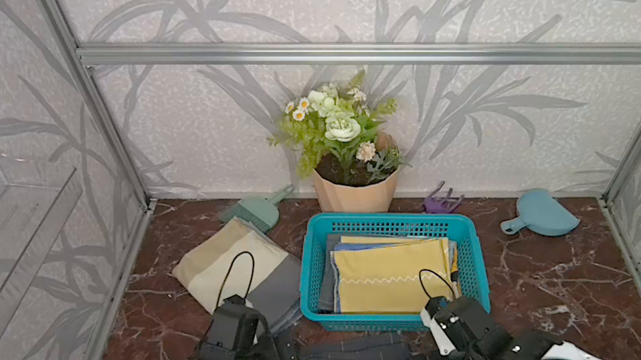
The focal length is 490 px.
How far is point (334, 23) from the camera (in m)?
0.941
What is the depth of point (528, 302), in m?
1.042
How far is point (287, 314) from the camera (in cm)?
100.0
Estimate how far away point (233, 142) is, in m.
1.157
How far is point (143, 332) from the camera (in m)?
0.993
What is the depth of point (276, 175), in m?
1.226
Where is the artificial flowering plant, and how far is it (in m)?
(333, 130), 0.913 m
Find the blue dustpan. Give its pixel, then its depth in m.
(538, 211), 1.202 m
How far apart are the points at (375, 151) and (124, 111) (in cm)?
55.8
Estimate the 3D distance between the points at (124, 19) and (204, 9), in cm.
15.9
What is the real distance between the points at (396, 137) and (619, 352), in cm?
64.7
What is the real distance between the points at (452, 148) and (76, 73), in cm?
81.6
